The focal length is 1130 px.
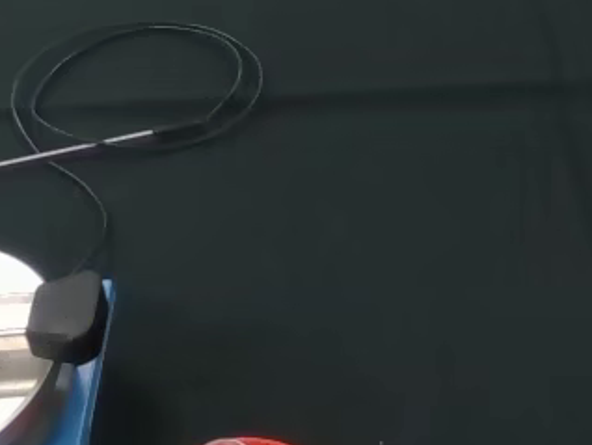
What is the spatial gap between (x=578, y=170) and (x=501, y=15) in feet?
0.590

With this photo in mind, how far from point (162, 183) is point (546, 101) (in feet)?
0.882

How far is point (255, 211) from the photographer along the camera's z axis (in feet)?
2.349

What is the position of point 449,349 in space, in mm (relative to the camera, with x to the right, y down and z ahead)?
(85, 70, 628)

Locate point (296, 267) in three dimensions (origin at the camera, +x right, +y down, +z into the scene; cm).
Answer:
(0.1, 2.7, 67.9)

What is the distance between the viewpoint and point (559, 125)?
75.8 cm

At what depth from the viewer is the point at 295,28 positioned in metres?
0.854

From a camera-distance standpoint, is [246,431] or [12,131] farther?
[12,131]

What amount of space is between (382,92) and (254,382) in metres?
0.261

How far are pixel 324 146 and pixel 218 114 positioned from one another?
82mm

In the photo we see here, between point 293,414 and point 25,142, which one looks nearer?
point 293,414

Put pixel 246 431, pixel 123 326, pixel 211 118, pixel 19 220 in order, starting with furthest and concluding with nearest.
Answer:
1. pixel 211 118
2. pixel 19 220
3. pixel 123 326
4. pixel 246 431

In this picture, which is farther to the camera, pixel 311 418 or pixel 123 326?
pixel 123 326

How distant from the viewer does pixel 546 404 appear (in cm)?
59.9

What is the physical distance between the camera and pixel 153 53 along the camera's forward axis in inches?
33.07

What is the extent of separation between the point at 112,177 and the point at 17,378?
24.5 cm

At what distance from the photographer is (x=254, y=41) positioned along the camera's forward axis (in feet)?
2.773

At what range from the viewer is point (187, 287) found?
674 mm

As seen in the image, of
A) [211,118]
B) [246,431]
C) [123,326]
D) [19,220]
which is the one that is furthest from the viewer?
[211,118]

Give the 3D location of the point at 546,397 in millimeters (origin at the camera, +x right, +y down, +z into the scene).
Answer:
(132, 92, 602)

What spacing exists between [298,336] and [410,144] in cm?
17.6

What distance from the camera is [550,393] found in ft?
1.982

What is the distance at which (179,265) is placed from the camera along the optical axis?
0.686 m
